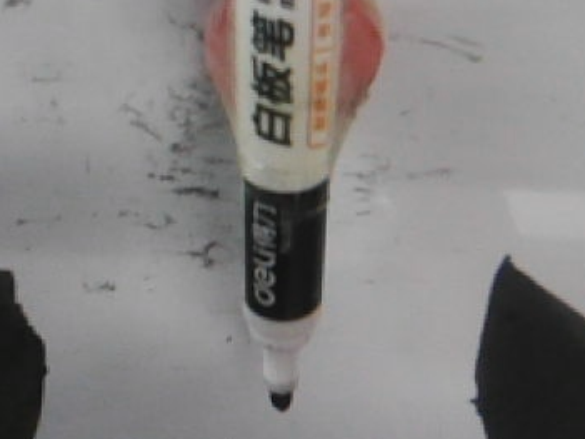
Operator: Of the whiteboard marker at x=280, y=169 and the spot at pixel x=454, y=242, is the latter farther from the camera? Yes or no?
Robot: Yes.
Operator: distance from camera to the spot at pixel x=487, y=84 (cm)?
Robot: About 14.8 centimetres.
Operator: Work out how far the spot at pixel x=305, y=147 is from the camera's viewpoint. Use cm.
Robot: About 12.4 centimetres.
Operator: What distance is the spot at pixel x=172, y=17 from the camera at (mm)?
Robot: About 139 millimetres.
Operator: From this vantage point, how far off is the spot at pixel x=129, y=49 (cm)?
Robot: About 14.3 centimetres.
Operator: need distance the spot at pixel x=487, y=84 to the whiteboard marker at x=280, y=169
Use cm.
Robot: About 4.6 centimetres.
